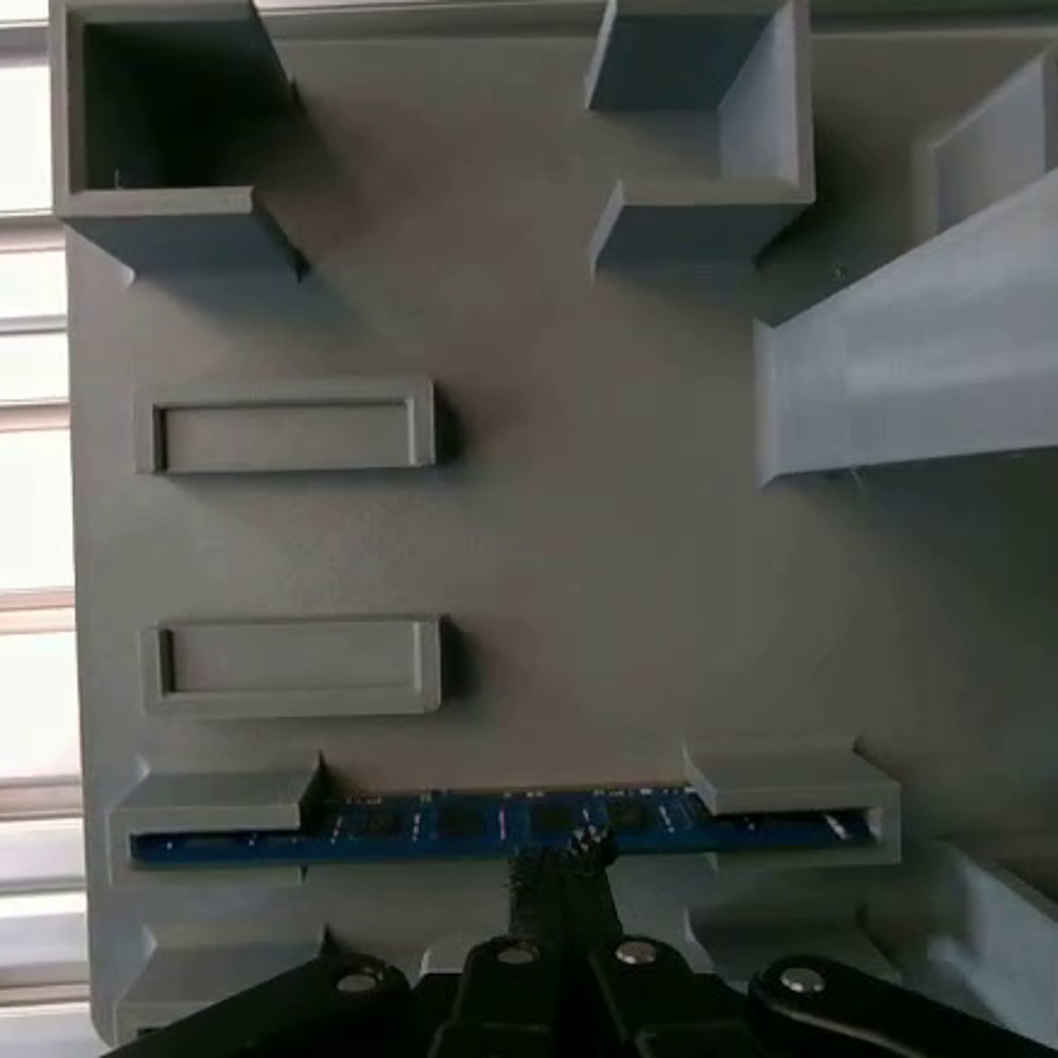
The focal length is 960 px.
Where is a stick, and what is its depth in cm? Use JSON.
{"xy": [429, 824], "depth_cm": 18.0}
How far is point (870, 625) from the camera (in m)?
0.199
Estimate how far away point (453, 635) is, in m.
0.196
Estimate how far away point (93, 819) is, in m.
0.195
